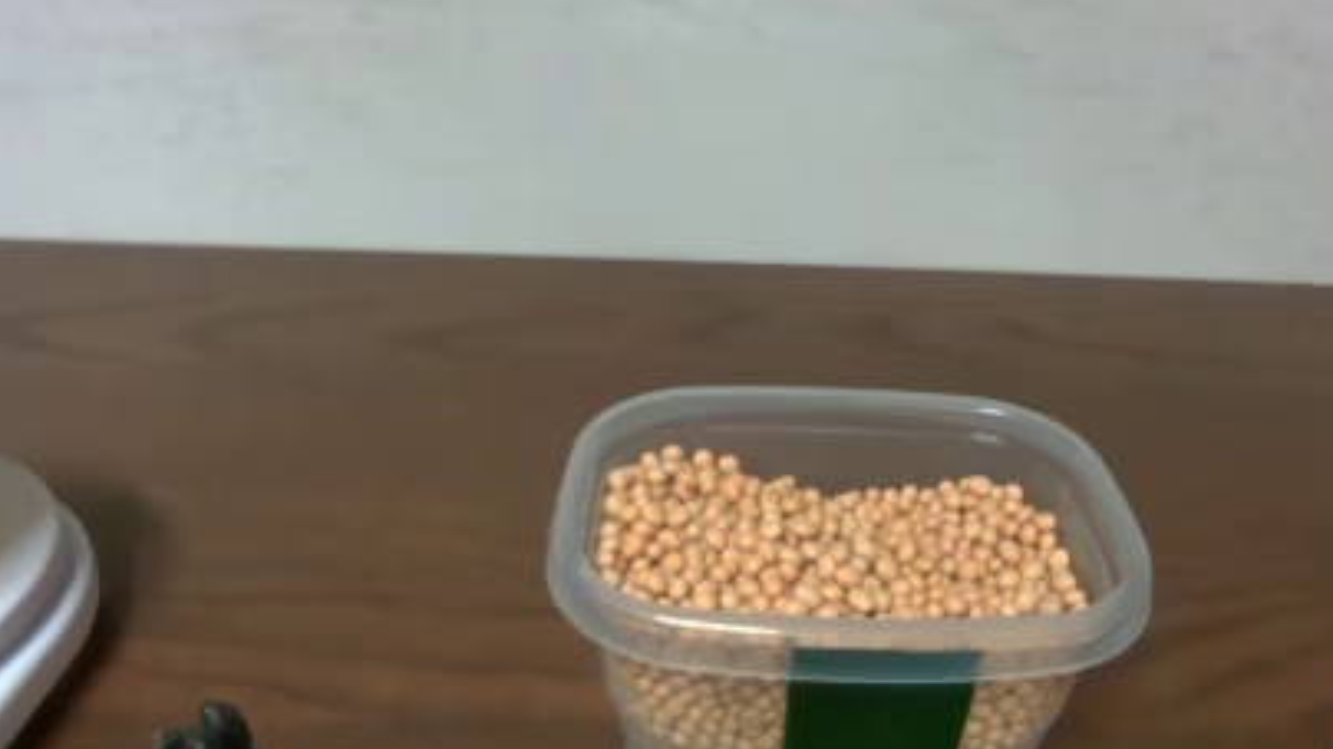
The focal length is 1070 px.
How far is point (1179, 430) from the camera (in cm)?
48.6
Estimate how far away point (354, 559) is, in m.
0.382
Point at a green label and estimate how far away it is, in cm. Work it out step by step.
Location: (869, 730)
Opposite edges: (787, 713), (960, 732)
Span in pixels = √((960 - 787)² + (732 - 713)²) = 174 px
Actual span ≈ 4.6 cm
Depth = focal length · actual span / span in pixels = 1070 · 4.6 / 174 = 28.3 cm
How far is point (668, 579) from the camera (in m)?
0.290
